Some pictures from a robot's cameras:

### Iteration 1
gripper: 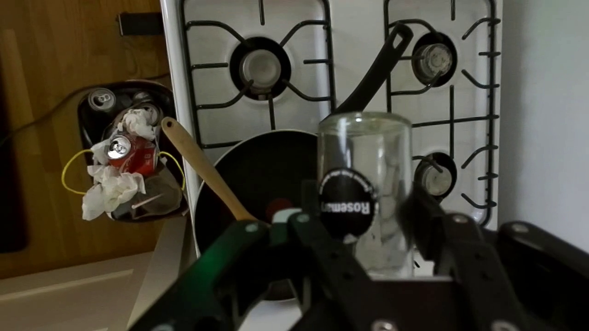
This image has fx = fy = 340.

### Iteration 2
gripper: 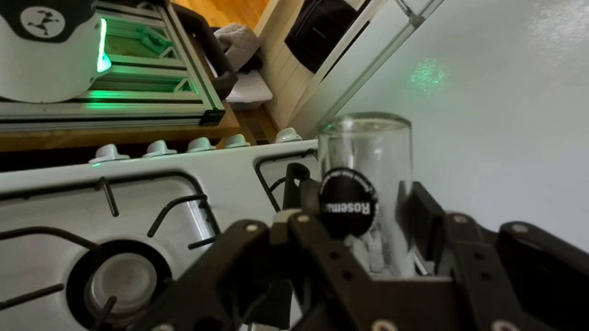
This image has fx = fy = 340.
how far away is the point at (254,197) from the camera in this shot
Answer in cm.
49.1
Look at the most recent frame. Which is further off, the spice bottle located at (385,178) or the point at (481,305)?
spice bottle located at (385,178)
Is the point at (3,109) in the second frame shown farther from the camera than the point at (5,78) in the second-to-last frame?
no
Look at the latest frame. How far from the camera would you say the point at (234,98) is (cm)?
190.7
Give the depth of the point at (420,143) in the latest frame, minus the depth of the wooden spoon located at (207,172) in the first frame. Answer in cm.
24.1
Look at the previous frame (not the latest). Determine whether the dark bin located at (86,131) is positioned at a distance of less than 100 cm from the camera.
yes
